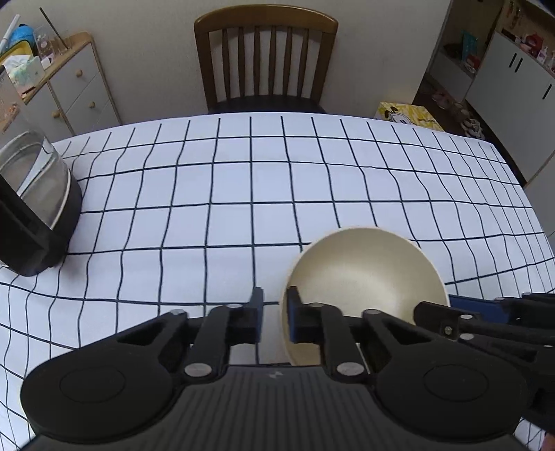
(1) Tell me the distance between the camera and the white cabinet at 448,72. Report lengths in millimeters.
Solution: 1756
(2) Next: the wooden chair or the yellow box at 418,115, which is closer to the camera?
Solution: wooden chair
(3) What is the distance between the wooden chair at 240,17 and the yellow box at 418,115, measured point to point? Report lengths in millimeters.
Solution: 816
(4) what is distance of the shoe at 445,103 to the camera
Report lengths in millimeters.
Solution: 1761
